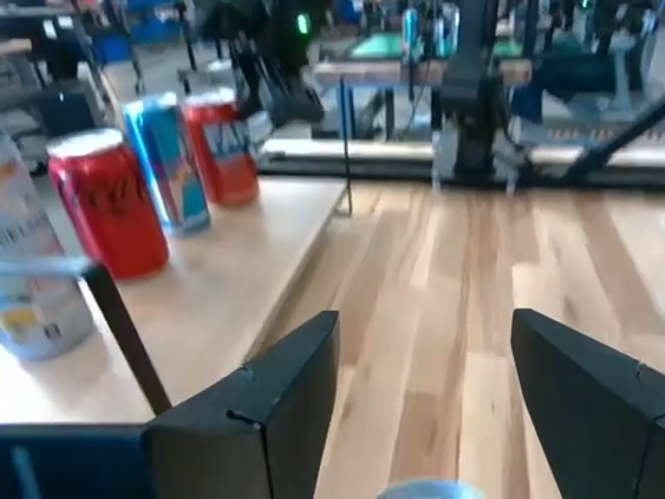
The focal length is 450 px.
**Give me the direct distance from the red can @ column 96, row 173 to the slim silver-and-blue canned beverage @ column 154, row 126.**
9.0 cm

**What would a ruler say the red can @ column 96, row 173 is, lengthwise?**
12.8 cm

**Say which is nearer to the lens: the slim silver-and-blue canned beverage @ column 154, row 126 or the red can @ column 96, row 173.**
the red can

